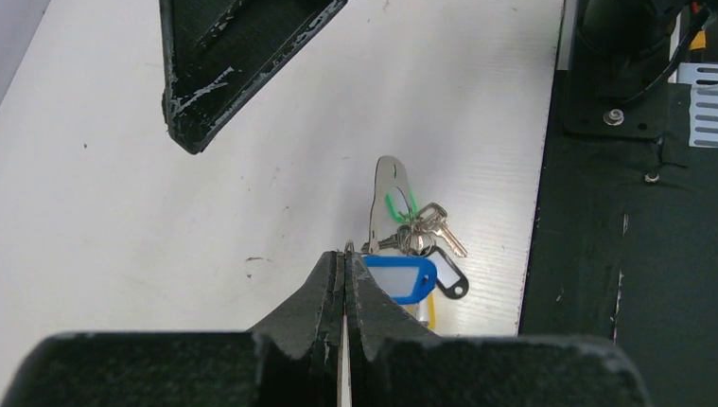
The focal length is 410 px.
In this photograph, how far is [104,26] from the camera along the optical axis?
1.744ft

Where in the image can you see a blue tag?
(397, 276)

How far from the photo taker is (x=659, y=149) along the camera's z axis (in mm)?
318

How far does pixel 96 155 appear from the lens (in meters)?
0.47

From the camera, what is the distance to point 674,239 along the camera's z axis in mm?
298

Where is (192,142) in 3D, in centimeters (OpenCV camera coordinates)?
(-6.5, -2.4, 15.8)

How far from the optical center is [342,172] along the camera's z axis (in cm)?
38.2

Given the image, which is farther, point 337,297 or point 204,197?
point 204,197

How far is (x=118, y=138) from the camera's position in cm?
46.7

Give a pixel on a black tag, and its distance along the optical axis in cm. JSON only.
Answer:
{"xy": [451, 280], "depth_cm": 32.8}

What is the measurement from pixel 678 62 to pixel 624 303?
0.18 metres

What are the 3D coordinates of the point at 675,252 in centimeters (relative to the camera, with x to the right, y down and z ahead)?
(22.7, 3.5, 29.5)

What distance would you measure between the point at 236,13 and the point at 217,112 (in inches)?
1.41

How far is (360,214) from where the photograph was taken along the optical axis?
0.37 metres

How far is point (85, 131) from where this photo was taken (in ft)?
1.59

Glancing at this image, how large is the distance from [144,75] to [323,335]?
51.2 cm

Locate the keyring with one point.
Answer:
(419, 240)

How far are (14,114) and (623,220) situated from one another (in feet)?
2.30

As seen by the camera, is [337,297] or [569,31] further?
[569,31]

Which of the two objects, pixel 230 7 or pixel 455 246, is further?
pixel 455 246
